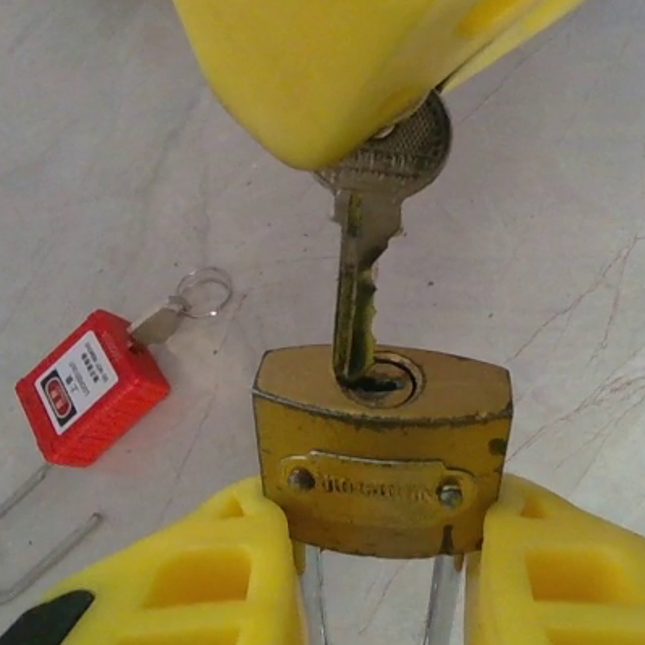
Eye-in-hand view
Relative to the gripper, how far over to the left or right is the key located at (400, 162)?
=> Measured left/right from the fingertips, the key located at (400, 162) sits 0.1 cm right.
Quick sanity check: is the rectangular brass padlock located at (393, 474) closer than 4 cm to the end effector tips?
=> Yep
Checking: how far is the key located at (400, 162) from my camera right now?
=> The scene depth at the key located at (400, 162) is 6.4 cm.
